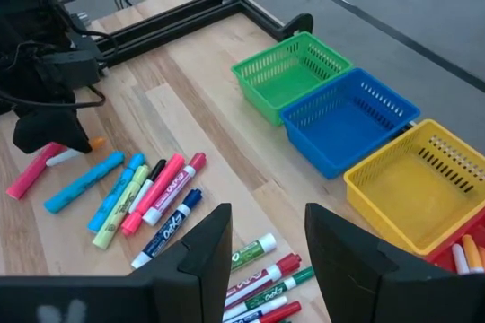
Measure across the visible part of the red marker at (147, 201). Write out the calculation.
Real size ≈ 12.6 cm
Edge pixels: (123, 234), (182, 156)
Apparent size = √((182 − 123)² + (234 − 156)²) = 98 px
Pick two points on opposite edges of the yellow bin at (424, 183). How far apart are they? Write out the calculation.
Real size ≈ 15.1 cm
Edge pixels: (372, 225), (468, 145)
Apparent size = √((468 − 372)² + (225 − 145)²) = 125 px
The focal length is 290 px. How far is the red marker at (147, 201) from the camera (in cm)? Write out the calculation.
Distance from the camera = focal length × real size ÷ apparent size = 290 × 12.6 ÷ 98 = 37.3 cm
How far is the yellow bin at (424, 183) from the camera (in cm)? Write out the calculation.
Distance from the camera = focal length × real size ÷ apparent size = 290 × 15.1 ÷ 125 = 35.0 cm
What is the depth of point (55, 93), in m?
0.355
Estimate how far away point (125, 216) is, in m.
0.383
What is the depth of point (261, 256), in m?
0.348
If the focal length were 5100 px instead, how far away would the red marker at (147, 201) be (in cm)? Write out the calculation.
Distance from the camera = focal length × real size ÷ apparent size = 5100 × 12.6 ÷ 98 = 655.7 cm
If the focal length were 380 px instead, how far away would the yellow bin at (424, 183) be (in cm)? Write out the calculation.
Distance from the camera = focal length × real size ÷ apparent size = 380 × 15.1 ÷ 125 = 45.9 cm
